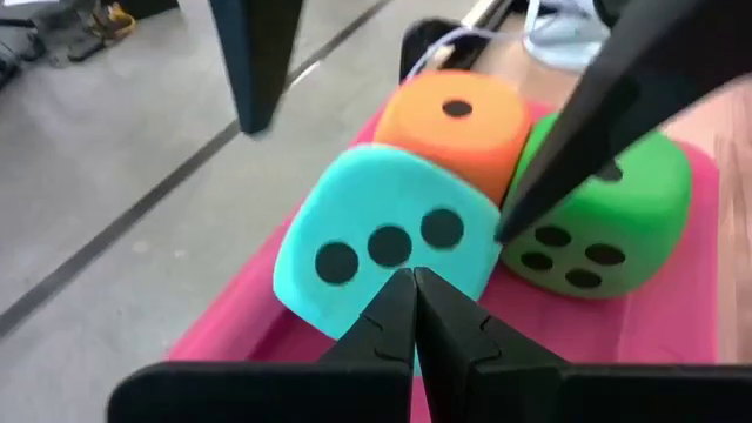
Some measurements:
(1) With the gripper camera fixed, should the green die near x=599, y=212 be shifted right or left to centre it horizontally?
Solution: Left.
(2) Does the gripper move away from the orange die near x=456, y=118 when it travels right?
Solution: No.
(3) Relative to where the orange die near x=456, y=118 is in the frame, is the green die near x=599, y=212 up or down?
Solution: Down.
